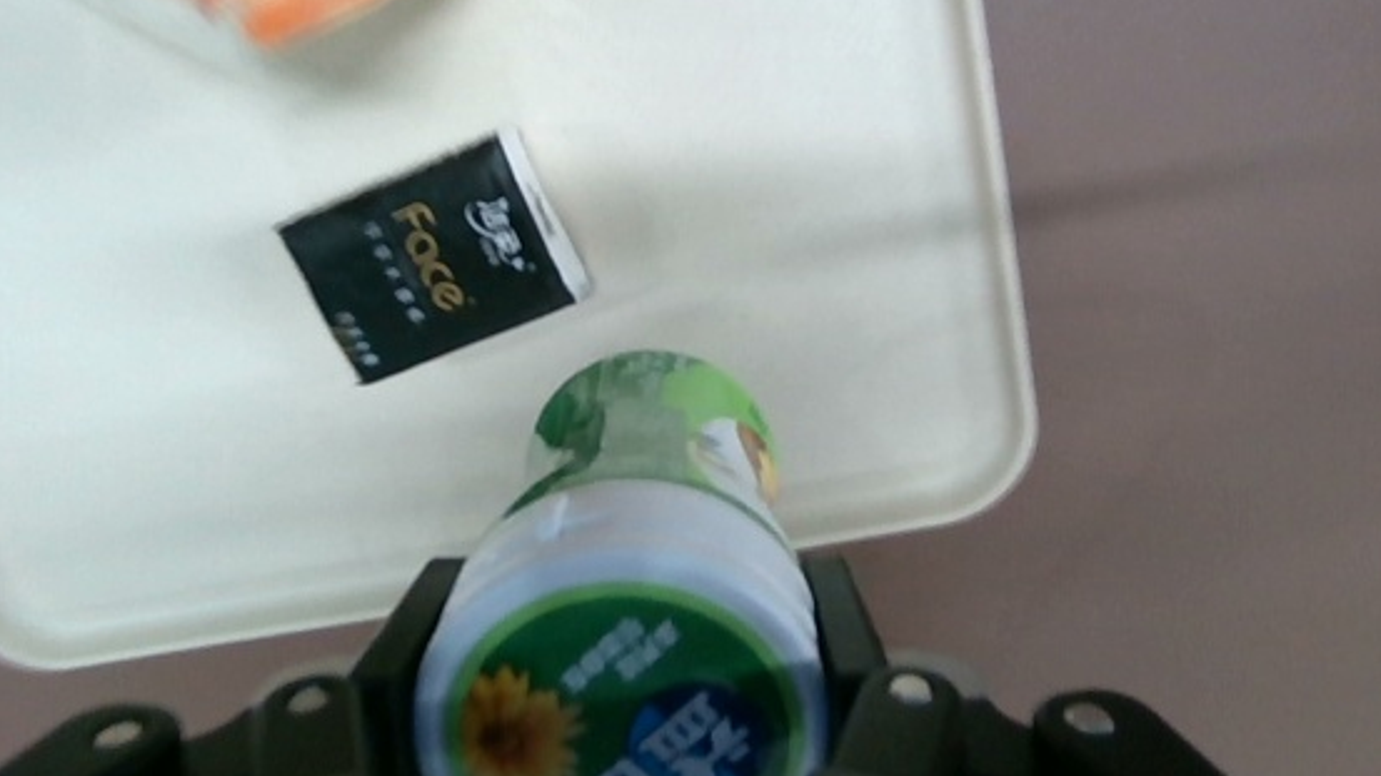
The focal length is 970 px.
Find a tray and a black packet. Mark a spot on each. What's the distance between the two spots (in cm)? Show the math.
Tray: pixel (735, 56), depth ≈ 28.4 cm
Black packet: pixel (448, 255), depth ≈ 27.4 cm
Offset in the image plane ≈ 10.1 cm
Depth offset = 28.4 - 27.4 = 1.0 cm
Distance = √(offset in the image plane² + depth offset²) = √(10.1² + 1.0²) = 10.1 cm
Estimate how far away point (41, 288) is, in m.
0.312
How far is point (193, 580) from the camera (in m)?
0.342
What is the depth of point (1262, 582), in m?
0.328
